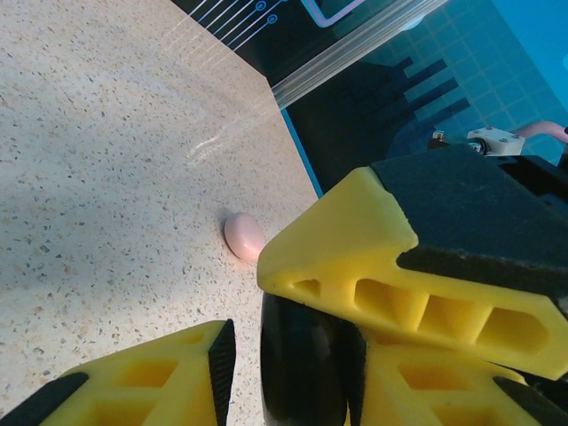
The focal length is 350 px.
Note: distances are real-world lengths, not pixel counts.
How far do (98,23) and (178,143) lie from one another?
12.6 cm

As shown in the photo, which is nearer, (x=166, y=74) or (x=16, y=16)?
(x=16, y=16)

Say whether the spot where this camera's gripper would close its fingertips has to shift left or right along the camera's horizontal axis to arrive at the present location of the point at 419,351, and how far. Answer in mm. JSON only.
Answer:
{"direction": "right", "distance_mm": 28}

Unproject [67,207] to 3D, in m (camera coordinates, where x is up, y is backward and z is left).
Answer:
(0.003, -0.204, 0.129)

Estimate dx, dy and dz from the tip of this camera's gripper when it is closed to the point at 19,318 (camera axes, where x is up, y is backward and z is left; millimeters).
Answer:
(-15, -65, 124)

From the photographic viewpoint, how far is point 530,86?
55.7 centimetres

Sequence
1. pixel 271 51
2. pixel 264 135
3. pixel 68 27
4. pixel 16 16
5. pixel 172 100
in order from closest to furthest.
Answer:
pixel 16 16, pixel 68 27, pixel 172 100, pixel 264 135, pixel 271 51

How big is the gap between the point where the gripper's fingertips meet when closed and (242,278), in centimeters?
23.4

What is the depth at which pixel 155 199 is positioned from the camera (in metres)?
0.271

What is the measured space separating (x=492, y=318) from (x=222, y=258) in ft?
0.857

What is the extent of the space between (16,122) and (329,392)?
227mm

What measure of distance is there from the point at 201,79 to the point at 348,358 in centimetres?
42.9

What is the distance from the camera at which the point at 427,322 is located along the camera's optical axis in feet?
0.231

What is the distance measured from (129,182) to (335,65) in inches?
22.13

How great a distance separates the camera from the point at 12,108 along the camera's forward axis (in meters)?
0.202

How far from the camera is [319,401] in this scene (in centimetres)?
7.5

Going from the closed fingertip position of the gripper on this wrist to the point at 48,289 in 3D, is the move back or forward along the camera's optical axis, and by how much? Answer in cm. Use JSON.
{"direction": "forward", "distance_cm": 8.1}

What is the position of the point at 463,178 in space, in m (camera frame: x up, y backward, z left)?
(0.008, -0.083, -0.043)

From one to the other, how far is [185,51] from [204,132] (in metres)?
0.130

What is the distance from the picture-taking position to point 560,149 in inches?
20.97

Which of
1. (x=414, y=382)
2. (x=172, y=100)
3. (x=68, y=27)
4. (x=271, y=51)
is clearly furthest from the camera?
(x=271, y=51)

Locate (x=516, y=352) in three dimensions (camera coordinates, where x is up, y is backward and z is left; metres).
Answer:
(-0.027, -0.065, -0.044)

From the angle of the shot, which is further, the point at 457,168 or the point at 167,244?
the point at 167,244

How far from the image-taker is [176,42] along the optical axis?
1.406 feet

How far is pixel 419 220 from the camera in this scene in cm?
6.8

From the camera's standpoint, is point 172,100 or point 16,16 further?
point 172,100

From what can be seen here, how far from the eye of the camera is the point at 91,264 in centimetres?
20.1
